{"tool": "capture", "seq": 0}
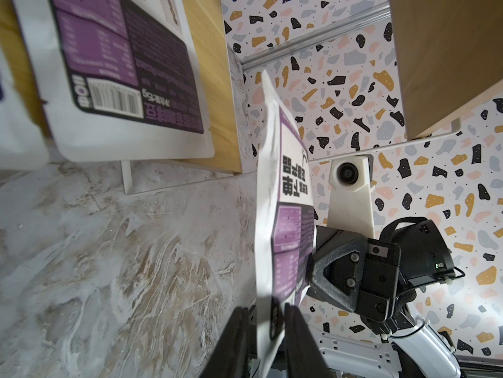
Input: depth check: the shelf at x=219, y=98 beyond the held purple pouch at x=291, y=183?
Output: yes
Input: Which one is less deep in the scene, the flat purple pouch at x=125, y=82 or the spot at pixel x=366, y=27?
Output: flat purple pouch at x=125, y=82
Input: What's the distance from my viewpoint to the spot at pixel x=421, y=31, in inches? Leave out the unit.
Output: 5.4
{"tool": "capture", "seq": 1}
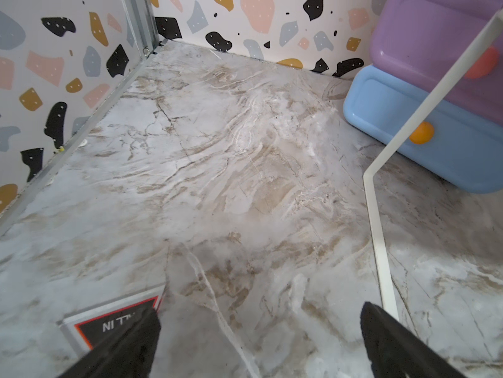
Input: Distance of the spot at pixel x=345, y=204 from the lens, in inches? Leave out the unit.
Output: 9.1
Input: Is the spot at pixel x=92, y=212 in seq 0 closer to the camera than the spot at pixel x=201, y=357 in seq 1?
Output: no
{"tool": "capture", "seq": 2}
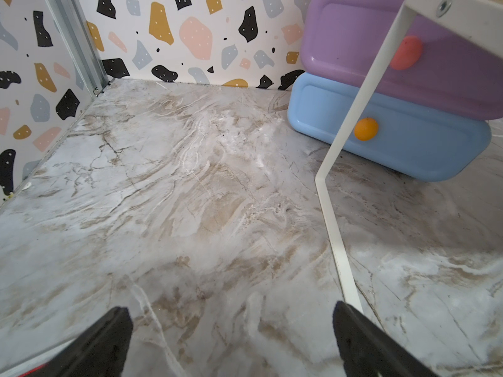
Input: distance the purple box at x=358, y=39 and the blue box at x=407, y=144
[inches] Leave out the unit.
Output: 4.5
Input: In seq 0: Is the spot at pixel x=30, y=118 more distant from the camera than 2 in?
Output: yes
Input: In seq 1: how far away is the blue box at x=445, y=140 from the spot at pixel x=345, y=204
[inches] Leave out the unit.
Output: 5.2
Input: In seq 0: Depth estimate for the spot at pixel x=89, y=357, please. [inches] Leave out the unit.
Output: 8.8
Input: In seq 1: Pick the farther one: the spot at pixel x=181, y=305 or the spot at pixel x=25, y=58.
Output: spot at pixel x=25, y=58
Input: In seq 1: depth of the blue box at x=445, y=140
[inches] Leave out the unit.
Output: 9.2
